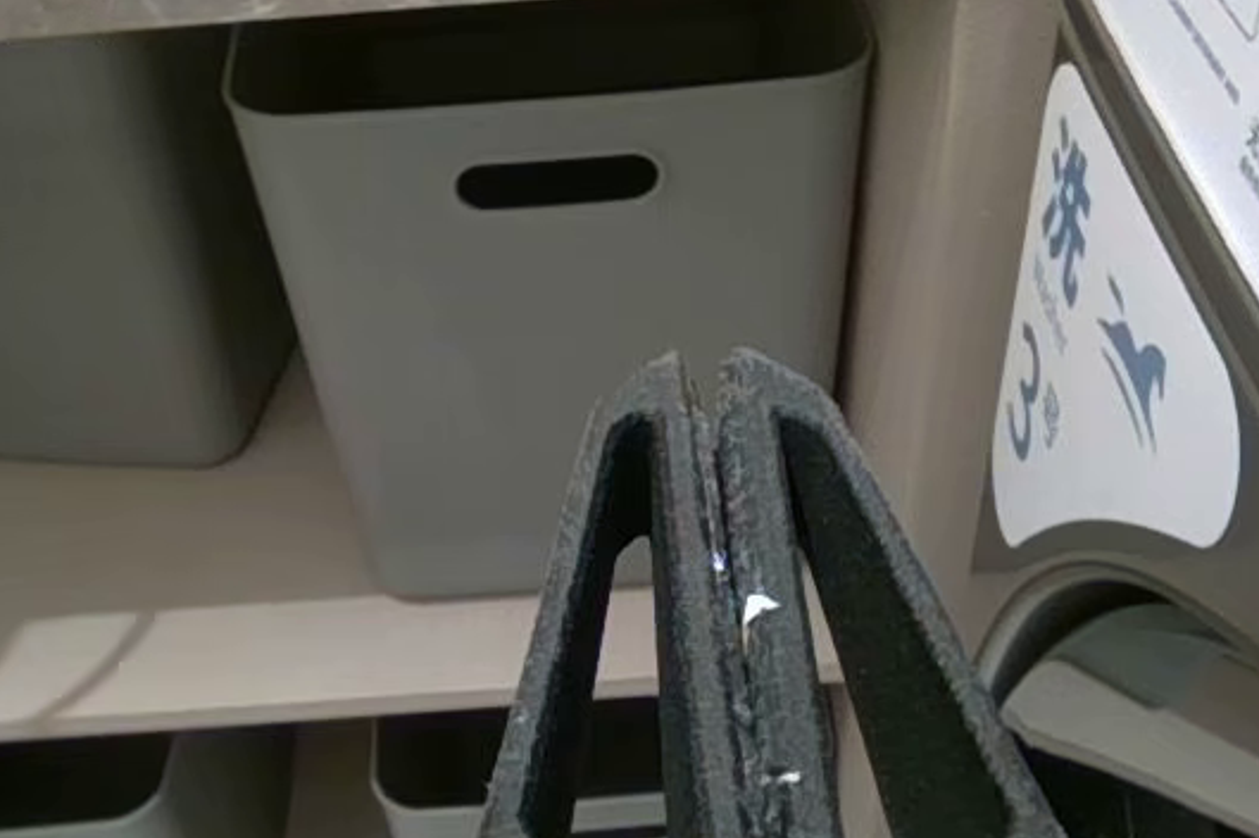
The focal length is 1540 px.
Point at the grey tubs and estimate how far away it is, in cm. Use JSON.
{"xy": [550, 289], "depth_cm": 64.0}
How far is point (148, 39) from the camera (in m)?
0.69
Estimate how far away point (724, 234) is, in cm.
62.3
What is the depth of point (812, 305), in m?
0.65
